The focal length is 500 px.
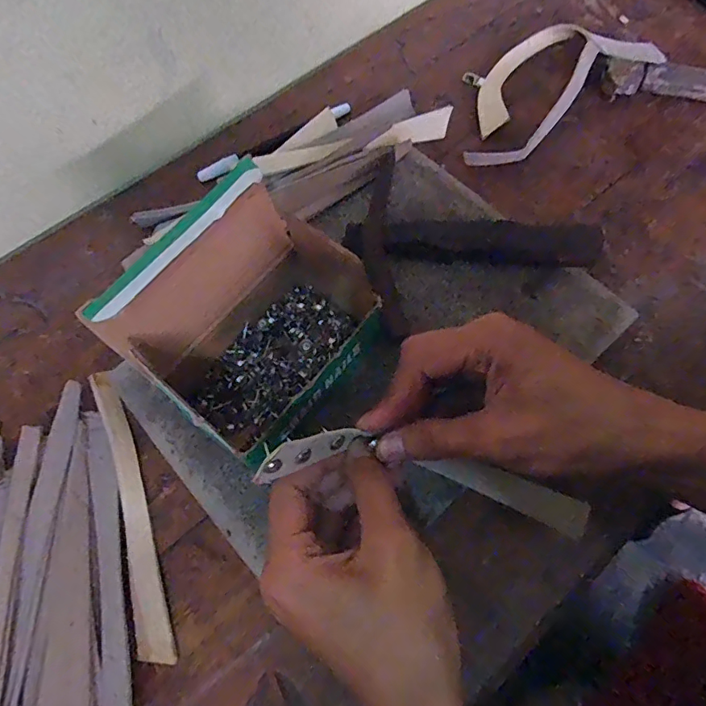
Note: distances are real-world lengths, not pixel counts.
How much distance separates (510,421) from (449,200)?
0.733ft

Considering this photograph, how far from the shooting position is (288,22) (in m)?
0.43

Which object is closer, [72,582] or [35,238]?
[72,582]

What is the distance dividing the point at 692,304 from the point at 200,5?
431mm

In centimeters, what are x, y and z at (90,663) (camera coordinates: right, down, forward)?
(-13.9, 16.5, 26.4)

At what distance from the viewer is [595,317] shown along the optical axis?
13.40 inches

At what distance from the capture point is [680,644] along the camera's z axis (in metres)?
0.49

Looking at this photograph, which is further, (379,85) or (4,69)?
(379,85)

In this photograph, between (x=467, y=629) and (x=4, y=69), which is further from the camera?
(x=467, y=629)

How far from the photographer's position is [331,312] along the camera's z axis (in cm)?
33.6

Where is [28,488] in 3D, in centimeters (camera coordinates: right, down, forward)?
(-19.6, 8.2, 30.1)

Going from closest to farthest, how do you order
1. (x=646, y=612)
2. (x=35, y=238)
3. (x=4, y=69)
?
1. (x=4, y=69)
2. (x=35, y=238)
3. (x=646, y=612)

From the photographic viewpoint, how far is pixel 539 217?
39.9 centimetres

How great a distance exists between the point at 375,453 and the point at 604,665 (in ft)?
1.52

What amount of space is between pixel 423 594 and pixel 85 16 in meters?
0.41

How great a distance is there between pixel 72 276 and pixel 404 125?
291mm

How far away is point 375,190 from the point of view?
39.3 cm

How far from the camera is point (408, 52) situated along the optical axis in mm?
486

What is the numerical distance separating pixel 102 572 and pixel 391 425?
0.19 metres

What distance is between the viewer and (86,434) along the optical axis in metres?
0.33

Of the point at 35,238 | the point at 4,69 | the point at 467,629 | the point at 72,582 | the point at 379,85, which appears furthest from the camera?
the point at 467,629

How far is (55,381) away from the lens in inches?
13.89

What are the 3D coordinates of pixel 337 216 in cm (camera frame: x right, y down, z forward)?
(-1.2, -10.5, 38.4)
